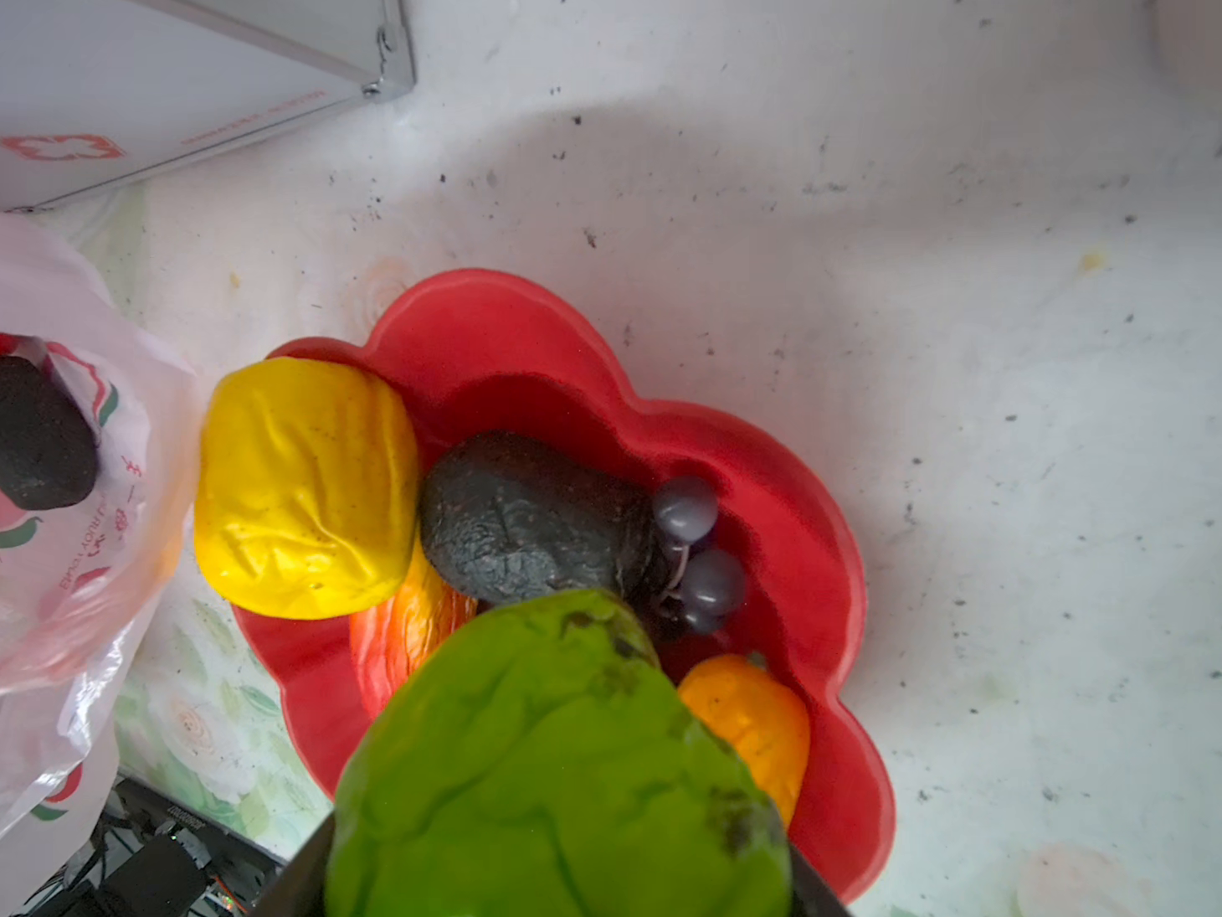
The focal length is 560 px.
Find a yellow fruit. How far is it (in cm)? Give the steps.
Location: (308, 445)
Endpoints: (297, 618), (318, 361)
Size in pixels = sqrt((318 - 297)^2 + (618 - 361)^2) = 258 px
True size ≈ 7.3 cm
Depth = focal length * true size / size in pixels = 560 * 7.3 / 258 = 15.8 cm
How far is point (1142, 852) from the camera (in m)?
0.171
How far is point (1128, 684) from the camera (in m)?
0.157
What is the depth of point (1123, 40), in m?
0.118
